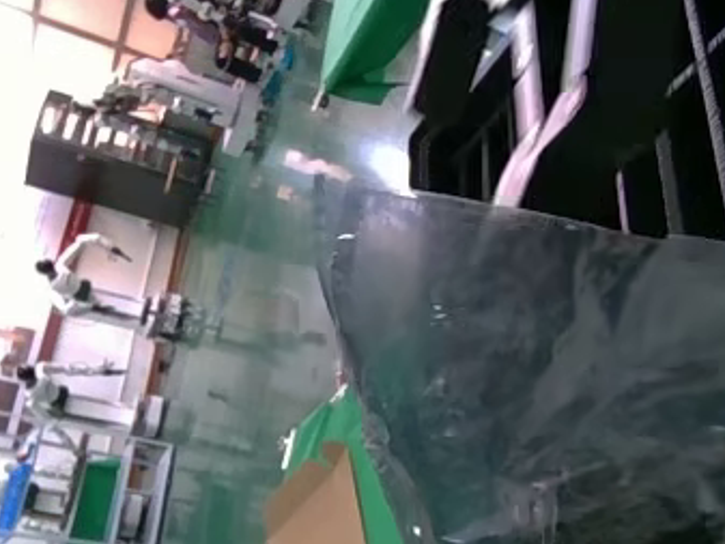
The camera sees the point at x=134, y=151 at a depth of 807 cm.
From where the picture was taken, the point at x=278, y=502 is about 131 cm away.
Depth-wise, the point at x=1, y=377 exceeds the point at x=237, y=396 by 224 cm.
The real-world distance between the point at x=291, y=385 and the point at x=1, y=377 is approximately 433 cm.
